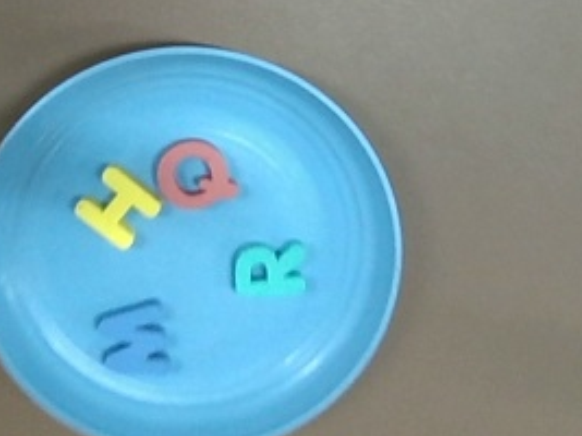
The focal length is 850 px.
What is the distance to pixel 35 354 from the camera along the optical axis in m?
0.399

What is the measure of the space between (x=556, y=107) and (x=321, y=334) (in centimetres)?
15.5

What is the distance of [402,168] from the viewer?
40.6cm

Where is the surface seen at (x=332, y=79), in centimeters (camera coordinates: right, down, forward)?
(1.8, -6.4, 39.0)

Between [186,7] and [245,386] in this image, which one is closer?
[186,7]

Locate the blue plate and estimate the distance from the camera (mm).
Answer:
(186, 249), 402 mm

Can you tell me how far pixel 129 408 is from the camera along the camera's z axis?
414 millimetres

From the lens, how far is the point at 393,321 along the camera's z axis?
0.429 metres

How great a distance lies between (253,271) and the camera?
40.9cm

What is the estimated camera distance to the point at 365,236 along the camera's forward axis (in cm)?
40.5

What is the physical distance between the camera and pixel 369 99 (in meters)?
0.394

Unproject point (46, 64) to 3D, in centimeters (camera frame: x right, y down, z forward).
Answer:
(-11.1, -7.0, 37.2)

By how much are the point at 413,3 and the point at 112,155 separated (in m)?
0.154

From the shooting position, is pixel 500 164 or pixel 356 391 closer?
pixel 500 164

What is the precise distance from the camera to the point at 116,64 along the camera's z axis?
1.150 ft

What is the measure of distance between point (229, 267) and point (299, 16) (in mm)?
123

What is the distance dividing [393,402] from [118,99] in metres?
0.207

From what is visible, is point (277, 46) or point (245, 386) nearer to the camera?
point (277, 46)
